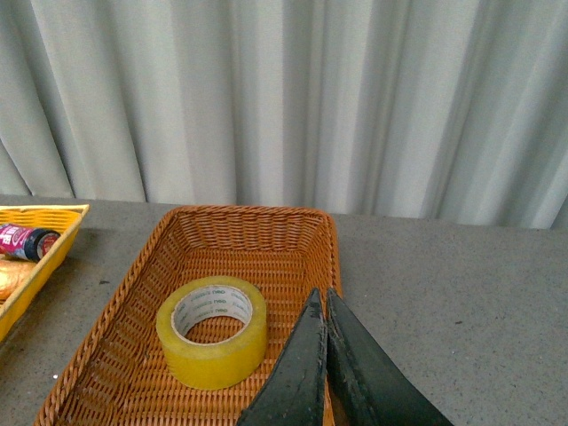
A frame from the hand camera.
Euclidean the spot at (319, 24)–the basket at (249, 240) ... 34cm
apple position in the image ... apple not visible
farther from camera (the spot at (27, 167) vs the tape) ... the spot at (27, 167)
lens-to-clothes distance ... no clothes in this image
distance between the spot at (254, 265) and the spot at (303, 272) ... 7cm
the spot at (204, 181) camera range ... 63cm
